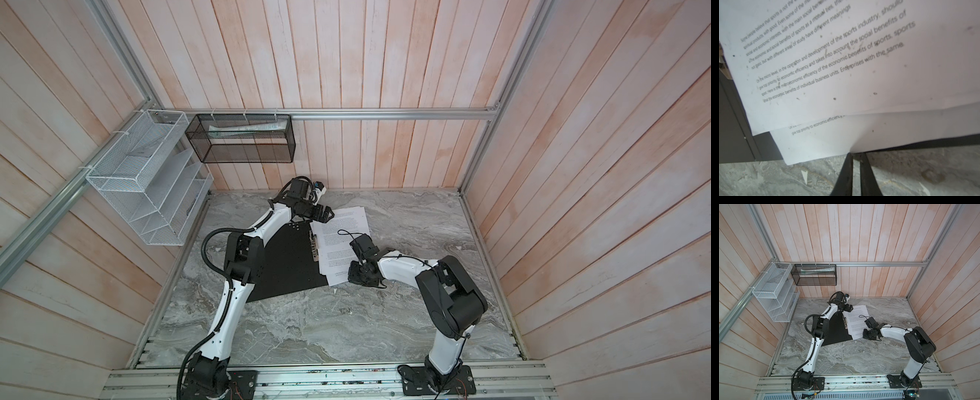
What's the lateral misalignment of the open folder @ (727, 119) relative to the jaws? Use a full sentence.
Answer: With respect to the gripper tips, the lateral displacement of the open folder @ (727, 119) is 18.4 cm left.
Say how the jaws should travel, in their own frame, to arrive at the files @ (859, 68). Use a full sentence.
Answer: To touch the files @ (859, 68), the robot must shift its gripper 0.3 cm right, 6.9 cm up and 1.6 cm forward.
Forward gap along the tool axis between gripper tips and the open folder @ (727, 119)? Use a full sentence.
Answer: Only counting the approach direction, the open folder @ (727, 119) is forward of the fingertip plane by 6.7 cm.
